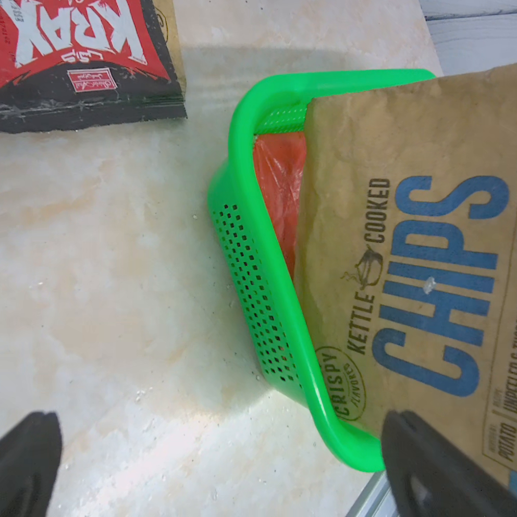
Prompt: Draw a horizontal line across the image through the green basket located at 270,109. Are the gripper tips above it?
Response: no

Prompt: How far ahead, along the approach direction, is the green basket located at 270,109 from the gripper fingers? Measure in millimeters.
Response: 191mm

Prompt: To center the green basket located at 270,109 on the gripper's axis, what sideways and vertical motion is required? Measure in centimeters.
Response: 4.2cm right, 4.3cm up

